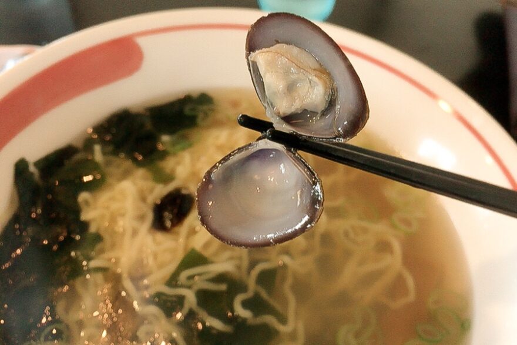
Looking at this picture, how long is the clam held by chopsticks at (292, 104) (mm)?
52 mm or so.
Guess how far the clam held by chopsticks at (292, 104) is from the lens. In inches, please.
Looks like 5.9 in.
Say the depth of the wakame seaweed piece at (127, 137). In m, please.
Close to 0.222 m.
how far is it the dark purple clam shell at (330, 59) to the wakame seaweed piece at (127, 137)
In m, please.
That's roughly 0.094 m.
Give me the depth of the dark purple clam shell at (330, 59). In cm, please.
The depth is 15.0 cm.
